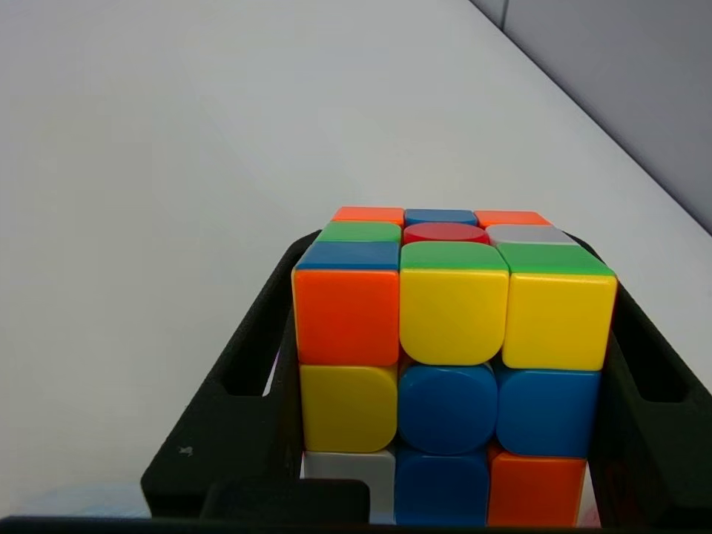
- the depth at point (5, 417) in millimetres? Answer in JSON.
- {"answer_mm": 234}
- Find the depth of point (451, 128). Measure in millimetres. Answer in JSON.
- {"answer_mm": 317}
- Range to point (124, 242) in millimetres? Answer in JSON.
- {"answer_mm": 283}
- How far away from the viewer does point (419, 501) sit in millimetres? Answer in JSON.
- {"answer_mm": 102}
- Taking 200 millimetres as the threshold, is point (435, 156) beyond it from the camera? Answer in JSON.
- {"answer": true}
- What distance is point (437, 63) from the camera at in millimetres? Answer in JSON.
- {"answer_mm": 354}
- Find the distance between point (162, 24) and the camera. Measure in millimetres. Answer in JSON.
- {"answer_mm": 402}
